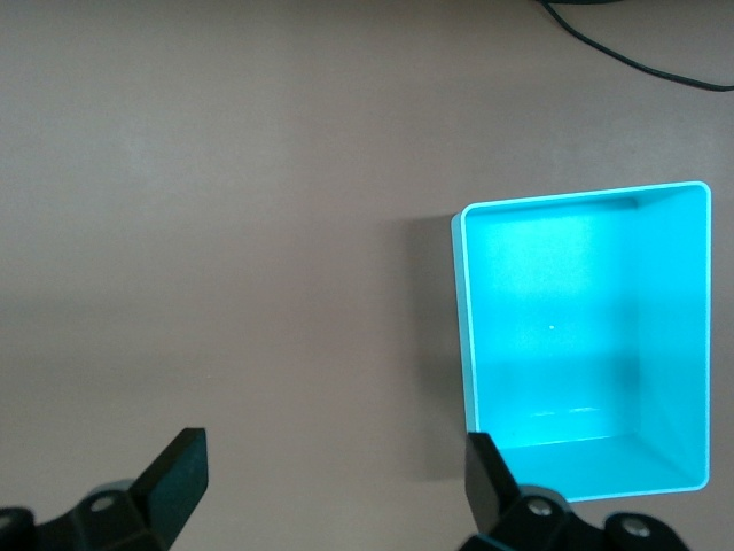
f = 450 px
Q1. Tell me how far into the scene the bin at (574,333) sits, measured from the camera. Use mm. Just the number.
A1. 544

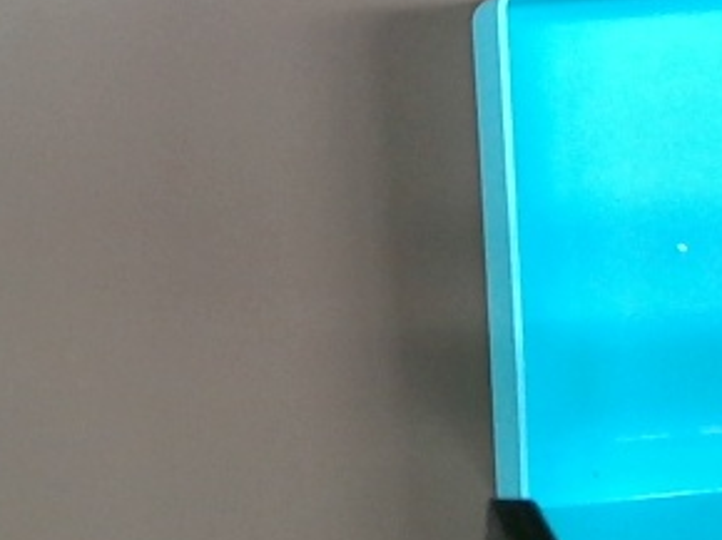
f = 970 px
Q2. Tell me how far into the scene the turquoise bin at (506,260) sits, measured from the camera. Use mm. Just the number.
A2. 472

